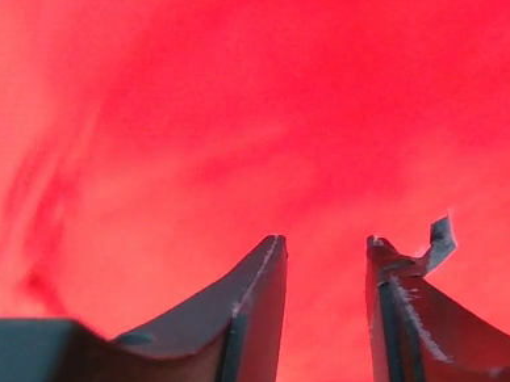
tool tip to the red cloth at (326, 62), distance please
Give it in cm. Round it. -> 7 cm, roughly.
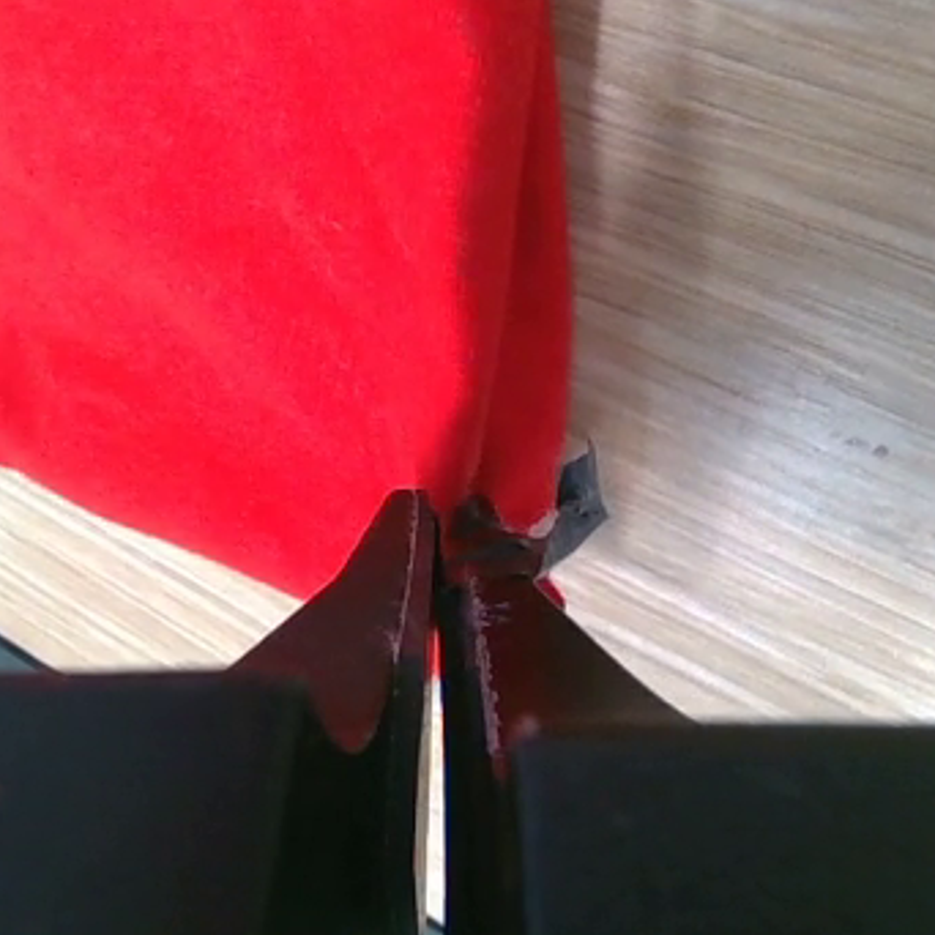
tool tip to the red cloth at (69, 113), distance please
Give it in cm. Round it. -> 8 cm, roughly.
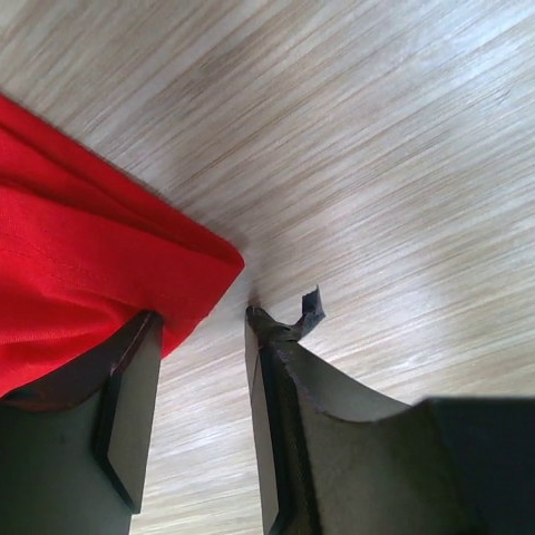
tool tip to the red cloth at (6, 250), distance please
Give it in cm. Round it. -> 7 cm, roughly.
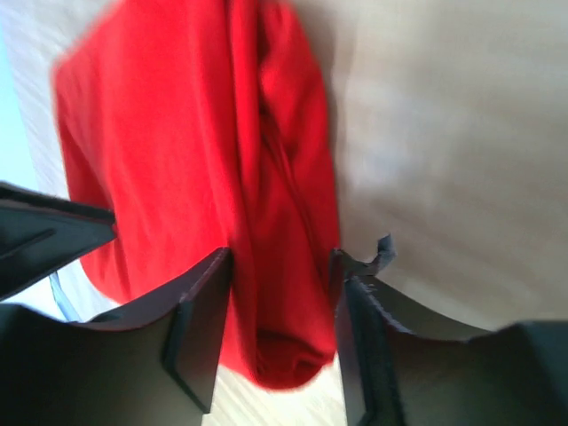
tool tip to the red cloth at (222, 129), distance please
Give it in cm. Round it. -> 6 cm, roughly.
